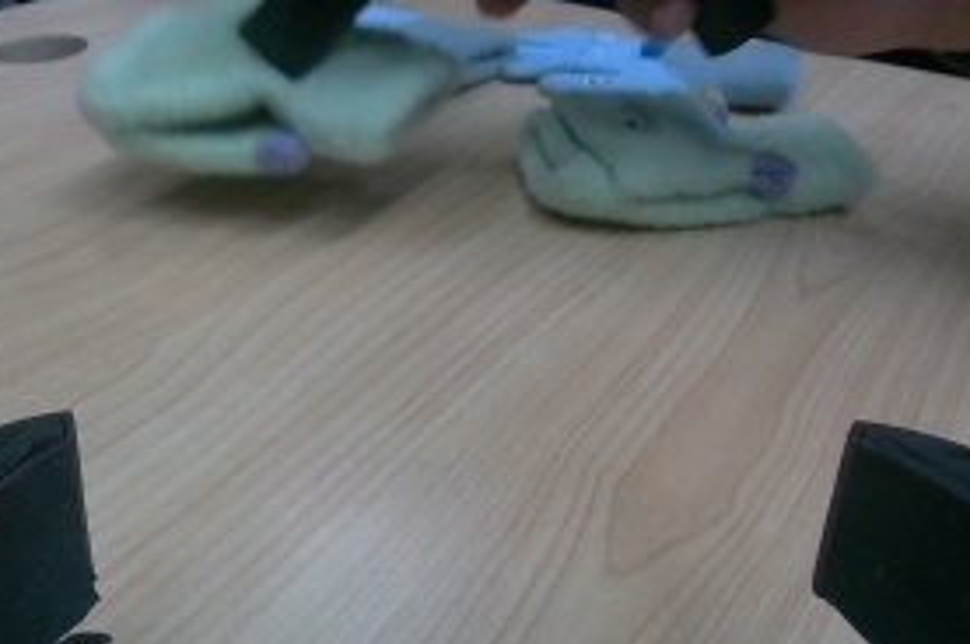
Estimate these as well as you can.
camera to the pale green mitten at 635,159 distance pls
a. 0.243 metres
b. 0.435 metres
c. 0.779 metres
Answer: a
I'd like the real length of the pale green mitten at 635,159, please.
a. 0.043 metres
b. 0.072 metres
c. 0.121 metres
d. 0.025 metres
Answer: c
